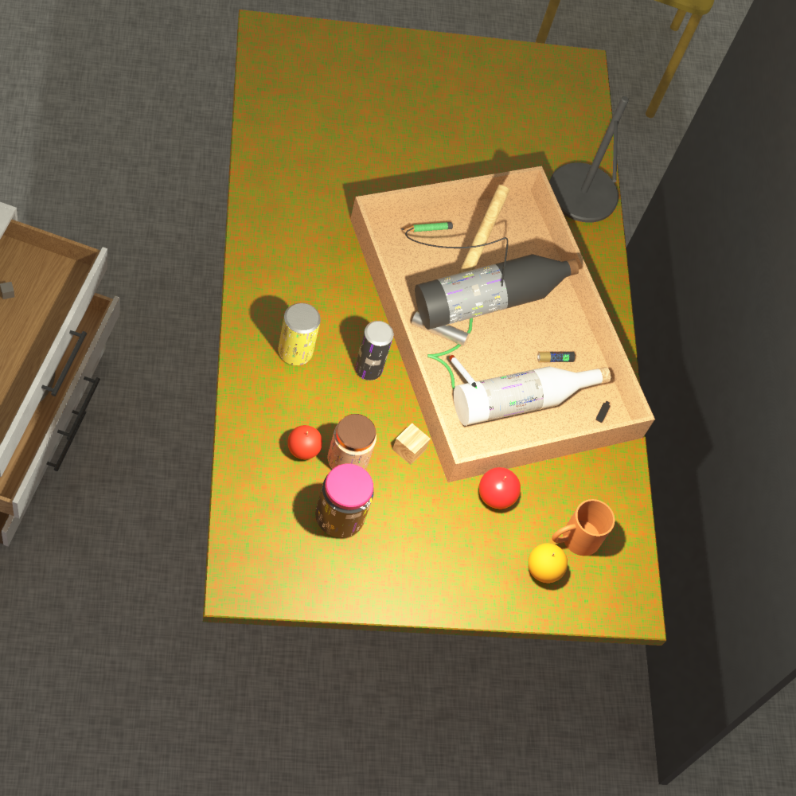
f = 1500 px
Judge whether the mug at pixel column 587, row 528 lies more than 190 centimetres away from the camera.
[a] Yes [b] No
[a]

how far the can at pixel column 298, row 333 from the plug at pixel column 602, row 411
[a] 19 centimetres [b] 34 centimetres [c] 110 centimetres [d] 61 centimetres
[d]

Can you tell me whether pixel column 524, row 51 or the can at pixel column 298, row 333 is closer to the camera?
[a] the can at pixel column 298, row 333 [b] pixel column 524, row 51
[a]

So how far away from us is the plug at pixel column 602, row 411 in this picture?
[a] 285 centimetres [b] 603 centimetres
[a]

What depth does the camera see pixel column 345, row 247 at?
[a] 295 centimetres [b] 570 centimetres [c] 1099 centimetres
[a]

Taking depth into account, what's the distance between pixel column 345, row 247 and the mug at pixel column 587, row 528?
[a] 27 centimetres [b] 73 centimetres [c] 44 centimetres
[b]

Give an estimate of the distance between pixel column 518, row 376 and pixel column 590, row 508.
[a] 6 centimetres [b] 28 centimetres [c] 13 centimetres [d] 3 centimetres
[b]

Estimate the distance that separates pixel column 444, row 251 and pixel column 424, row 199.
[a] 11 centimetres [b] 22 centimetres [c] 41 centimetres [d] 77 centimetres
[a]

